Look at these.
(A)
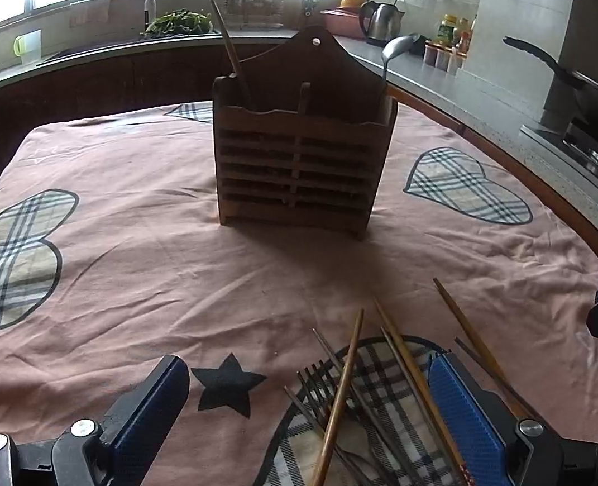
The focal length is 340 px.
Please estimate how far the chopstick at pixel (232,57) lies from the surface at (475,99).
Looks like 716 millimeters.

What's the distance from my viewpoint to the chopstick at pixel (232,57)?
It's roughly 282 millimeters from the lens.

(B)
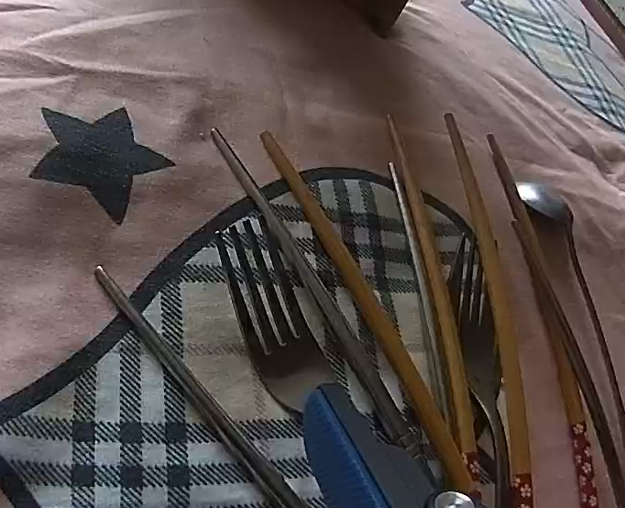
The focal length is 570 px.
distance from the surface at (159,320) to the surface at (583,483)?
Somewhere around 184 millimeters.

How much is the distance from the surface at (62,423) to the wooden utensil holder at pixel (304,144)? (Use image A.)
Roughly 273 millimeters.

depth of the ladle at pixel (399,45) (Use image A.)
Somewhere near 271 millimeters.

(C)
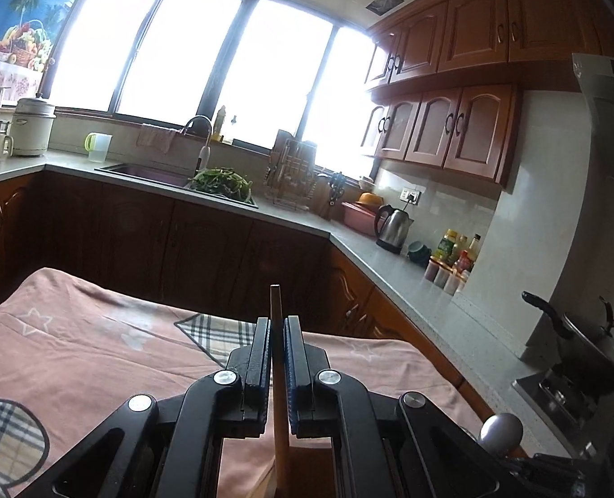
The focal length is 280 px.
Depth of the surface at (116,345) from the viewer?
289 millimeters.

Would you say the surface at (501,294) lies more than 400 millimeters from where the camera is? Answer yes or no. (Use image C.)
yes

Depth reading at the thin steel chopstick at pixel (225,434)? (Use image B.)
It's about 150 millimeters away.

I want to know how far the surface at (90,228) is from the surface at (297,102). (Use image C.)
Best guess: 1548 millimeters.

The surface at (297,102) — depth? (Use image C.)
About 1781 millimeters from the camera.

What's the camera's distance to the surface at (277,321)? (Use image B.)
Maybe 176 millimeters.

